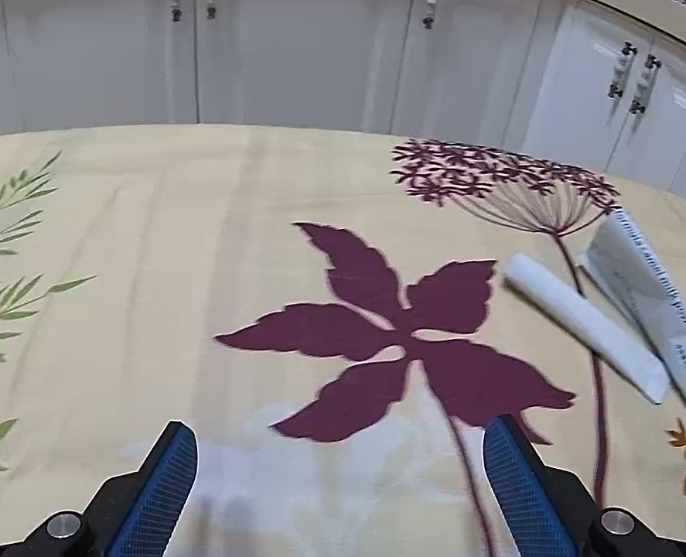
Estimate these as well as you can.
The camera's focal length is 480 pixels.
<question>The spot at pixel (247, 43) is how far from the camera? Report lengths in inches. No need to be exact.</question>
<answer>~35 inches.</answer>
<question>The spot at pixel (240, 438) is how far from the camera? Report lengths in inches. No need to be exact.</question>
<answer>~6 inches.</answer>
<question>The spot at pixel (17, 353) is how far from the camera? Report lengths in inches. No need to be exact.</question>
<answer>~6 inches.</answer>
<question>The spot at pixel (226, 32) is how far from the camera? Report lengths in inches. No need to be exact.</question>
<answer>~34 inches.</answer>
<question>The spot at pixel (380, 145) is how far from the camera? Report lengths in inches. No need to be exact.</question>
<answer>~12 inches.</answer>
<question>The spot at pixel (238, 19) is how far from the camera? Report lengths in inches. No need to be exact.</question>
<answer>~33 inches.</answer>
